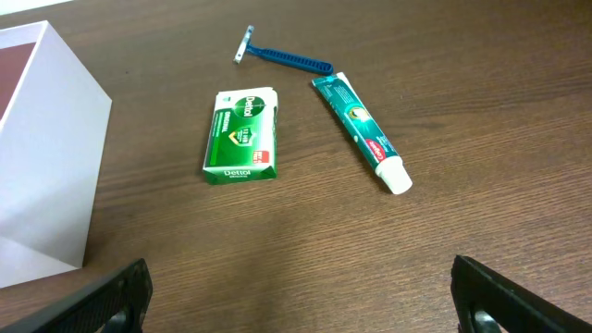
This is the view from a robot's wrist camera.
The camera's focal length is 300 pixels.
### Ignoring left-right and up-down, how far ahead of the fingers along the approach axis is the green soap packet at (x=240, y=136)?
Around 16 centimetres to go.

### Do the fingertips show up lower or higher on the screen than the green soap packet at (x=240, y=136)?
The fingertips are lower in the picture.

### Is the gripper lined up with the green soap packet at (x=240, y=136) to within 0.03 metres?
no

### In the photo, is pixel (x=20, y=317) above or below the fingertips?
In the photo, pixel (x=20, y=317) is below the fingertips.

